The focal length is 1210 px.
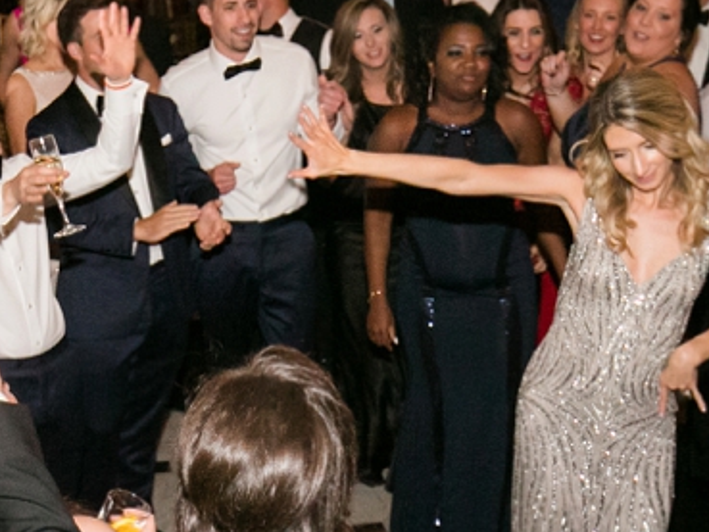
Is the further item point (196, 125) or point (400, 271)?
point (196, 125)

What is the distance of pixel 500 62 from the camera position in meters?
3.85

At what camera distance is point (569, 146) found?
3.80 m

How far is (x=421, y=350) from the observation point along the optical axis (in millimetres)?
3478

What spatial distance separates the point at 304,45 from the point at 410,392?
194 cm

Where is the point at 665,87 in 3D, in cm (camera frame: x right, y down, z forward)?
(66, -38, 273)

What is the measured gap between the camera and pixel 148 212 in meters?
3.68

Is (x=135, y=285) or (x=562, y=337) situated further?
(x=135, y=285)

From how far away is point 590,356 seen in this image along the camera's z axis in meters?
2.79

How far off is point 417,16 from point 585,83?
65.0 inches

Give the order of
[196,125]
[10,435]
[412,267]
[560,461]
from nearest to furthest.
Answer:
[10,435] → [560,461] → [412,267] → [196,125]

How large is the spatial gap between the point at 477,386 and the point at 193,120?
55.1 inches

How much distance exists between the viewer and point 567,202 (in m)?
2.91

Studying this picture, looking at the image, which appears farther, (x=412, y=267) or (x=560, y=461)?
(x=412, y=267)

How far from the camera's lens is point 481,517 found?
3.59 metres

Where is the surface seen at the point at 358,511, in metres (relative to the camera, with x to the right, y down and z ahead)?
(0.01, 0.80, 3.92)

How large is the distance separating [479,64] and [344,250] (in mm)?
984

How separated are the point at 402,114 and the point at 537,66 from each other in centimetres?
76

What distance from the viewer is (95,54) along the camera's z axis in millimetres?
3082

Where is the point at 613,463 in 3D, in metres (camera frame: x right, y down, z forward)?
(0.57, 0.45, 2.76)

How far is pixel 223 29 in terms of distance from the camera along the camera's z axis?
13.1ft

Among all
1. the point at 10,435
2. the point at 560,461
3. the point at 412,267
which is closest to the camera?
the point at 10,435

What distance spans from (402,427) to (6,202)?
139cm
